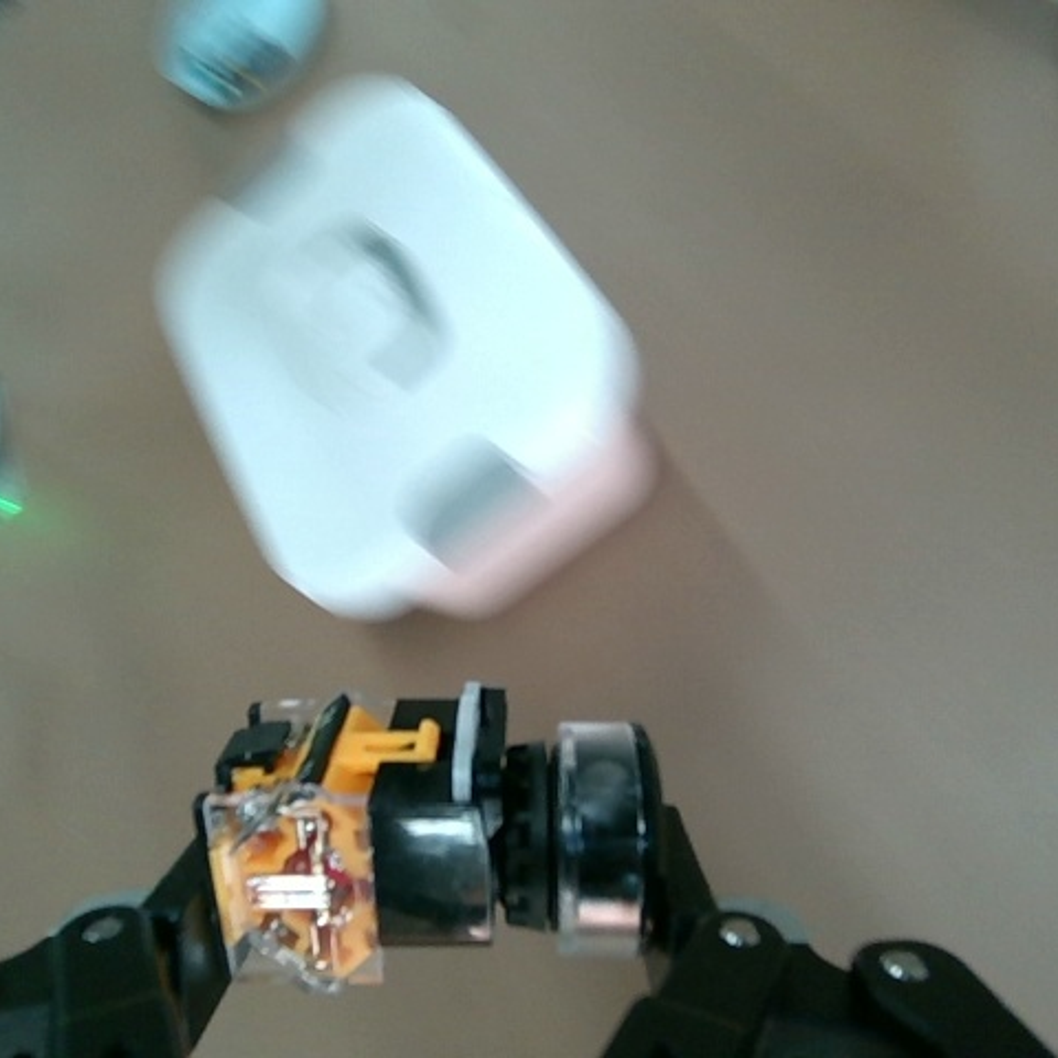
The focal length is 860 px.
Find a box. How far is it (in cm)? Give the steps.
Location: (386, 419)
Edge pixels: (237, 494), (557, 238)
Size in the image = sqrt((557 - 237)**2 + (494 - 238)**2) = 410 px
True size ~ 24.7 cm
Depth = focal length * true size / size in the image = 860 * 24.7 / 410 = 51.8 cm
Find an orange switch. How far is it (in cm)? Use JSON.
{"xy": [300, 873], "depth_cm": 12.1}
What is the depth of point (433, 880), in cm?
12.1
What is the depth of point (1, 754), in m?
0.776
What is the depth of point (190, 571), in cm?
74.1
